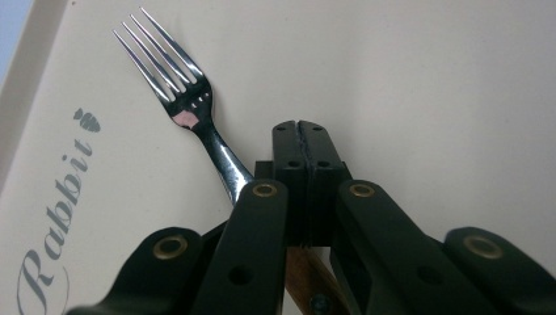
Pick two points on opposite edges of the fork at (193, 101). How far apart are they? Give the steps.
Real size ≈ 2.3 cm
Edges: (170, 117), (212, 89)
Size in pixels = sqrt((212 - 170)^2 + (117 - 89)^2) = 50 px
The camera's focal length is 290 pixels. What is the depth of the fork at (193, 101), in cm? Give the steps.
Depth = focal length * real size / size in pixels = 290 * 2.3 / 50 = 13.3 cm
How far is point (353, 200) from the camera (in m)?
0.069
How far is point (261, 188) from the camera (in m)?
0.075
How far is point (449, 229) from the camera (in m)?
0.094
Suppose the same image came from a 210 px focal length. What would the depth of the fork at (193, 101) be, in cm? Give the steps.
Depth = focal length * real size / size in pixels = 210 * 2.3 / 50 = 9.7 cm
